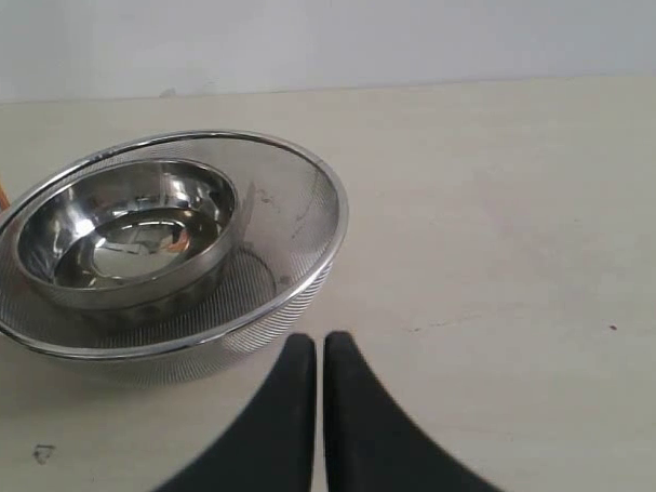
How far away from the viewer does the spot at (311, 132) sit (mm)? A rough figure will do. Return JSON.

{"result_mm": 573}

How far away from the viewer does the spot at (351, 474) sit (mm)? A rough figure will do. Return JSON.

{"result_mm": 68}

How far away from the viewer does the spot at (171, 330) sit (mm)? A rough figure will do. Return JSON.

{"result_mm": 324}

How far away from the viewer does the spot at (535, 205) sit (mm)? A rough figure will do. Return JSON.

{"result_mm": 444}

